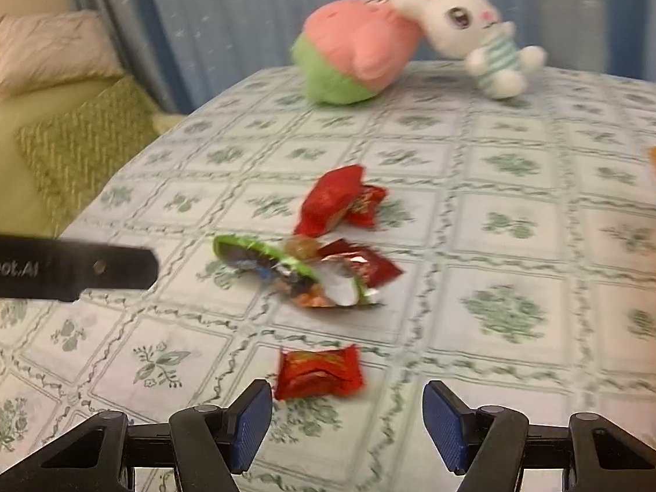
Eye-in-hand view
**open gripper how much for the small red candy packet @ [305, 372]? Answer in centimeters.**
~2.3 centimeters

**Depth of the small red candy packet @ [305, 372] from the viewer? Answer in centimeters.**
~21.8 centimeters

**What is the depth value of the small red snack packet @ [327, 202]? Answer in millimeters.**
~310 millimeters

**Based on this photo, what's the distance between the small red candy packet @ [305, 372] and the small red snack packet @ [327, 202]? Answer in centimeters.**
~13.9 centimeters

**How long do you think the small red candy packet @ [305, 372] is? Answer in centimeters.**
~4.3 centimeters

